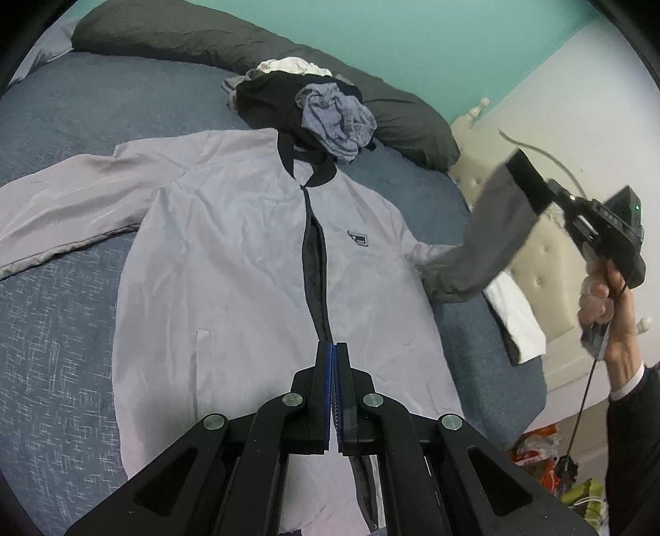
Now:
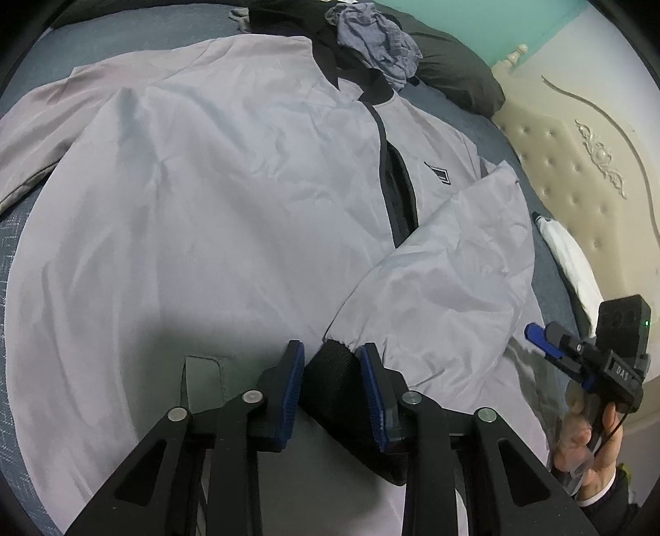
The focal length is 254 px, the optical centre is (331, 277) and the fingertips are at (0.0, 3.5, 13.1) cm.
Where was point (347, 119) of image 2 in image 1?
[286, 211]
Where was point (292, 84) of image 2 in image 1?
[257, 179]
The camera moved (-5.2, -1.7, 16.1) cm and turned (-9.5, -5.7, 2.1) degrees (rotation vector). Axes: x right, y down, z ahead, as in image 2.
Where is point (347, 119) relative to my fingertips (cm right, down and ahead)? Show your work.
In image 1: (286, 211)
Lens distortion: too large to triangulate
Depth ≈ 21.4 cm
Right of the camera ≈ 1.5 cm
Down from the camera ≈ -15.5 cm
From the fingertips = (right, down, depth) − fingertips = (1.5, -15.5, 21.4) − (0.0, 3.5, 13.1) = (1.5, -19.0, 8.3) cm
Between the fingers? no
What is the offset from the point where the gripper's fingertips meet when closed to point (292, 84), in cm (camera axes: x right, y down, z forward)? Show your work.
In image 1: (257, 179)
Lens distortion: too large to triangulate
Depth ≈ 21.5 cm
Right of the camera ≈ -4.2 cm
Down from the camera ≈ -21.0 cm
From the fingertips = (right, down, depth) − fingertips = (-4.2, -21.0, 21.5) − (0.0, 3.5, 13.1) = (-4.2, -24.5, 8.4) cm
Between the fingers? no
